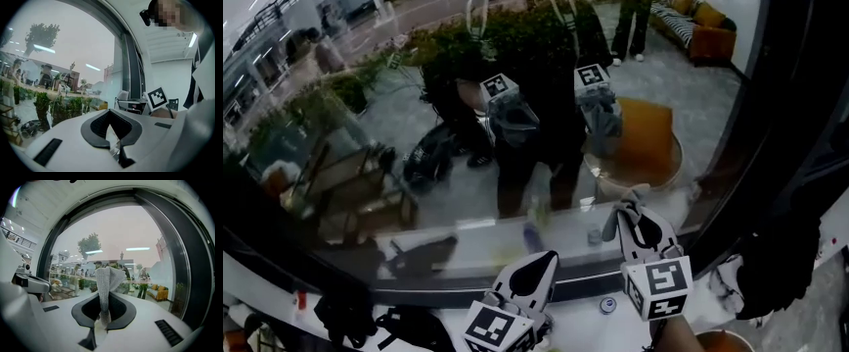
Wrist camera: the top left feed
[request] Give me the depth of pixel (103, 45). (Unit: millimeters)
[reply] ~614mm
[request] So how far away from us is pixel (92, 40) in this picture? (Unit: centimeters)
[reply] ~50.8cm
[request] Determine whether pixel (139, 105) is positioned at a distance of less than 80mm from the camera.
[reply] no
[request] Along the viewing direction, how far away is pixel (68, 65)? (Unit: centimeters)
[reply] ~36.1cm
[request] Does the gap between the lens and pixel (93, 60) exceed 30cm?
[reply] yes
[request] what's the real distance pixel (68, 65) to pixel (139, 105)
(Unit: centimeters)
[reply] ~56.2cm
